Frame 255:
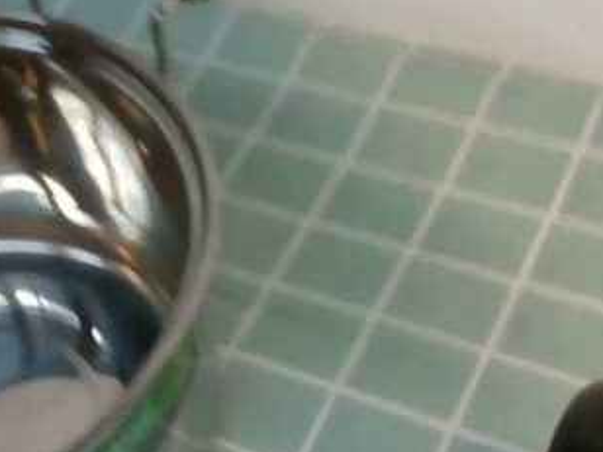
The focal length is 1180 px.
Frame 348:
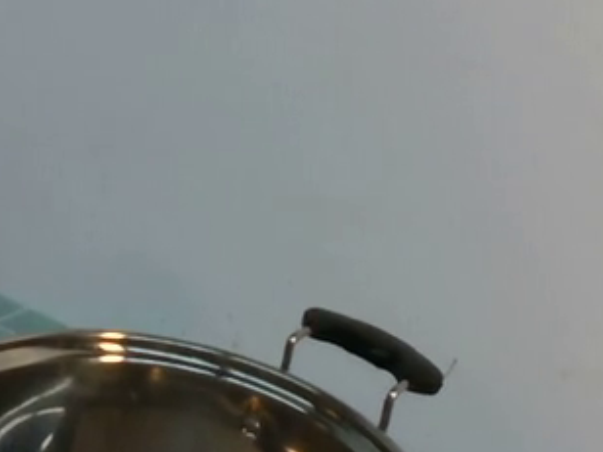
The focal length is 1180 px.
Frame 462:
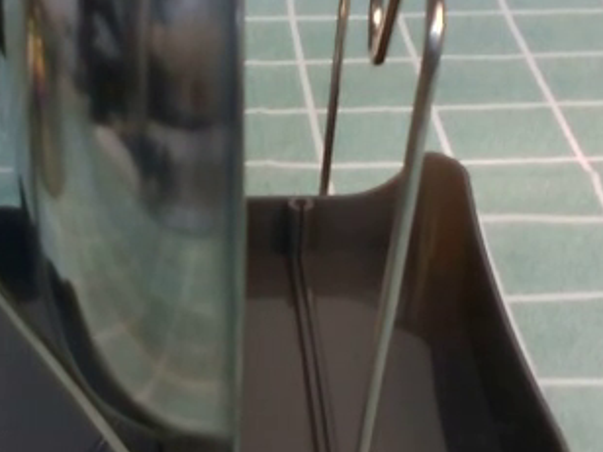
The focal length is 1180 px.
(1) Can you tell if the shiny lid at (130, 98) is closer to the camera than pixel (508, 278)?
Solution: Yes.
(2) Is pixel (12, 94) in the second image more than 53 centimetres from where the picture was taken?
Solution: Yes.
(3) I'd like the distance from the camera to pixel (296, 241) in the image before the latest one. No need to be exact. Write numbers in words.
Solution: Seventy-seven centimetres.
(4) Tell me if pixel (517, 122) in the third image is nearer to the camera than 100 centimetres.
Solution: Yes.
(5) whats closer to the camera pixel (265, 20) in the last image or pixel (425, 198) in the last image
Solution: Pixel (425, 198) in the last image.
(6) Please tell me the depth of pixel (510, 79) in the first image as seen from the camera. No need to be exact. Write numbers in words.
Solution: Fifty-seven centimetres.
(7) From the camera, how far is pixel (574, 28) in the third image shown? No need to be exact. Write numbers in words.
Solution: Fifty-six centimetres.
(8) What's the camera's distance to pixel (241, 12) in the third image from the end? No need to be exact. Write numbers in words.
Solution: Sixty-two centimetres.
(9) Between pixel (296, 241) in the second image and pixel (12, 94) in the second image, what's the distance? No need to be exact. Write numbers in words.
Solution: Twenty-four centimetres.
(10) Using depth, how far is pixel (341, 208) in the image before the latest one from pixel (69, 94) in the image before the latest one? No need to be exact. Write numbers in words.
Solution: Twenty-two centimetres.
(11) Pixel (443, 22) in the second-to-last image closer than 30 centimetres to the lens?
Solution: No.
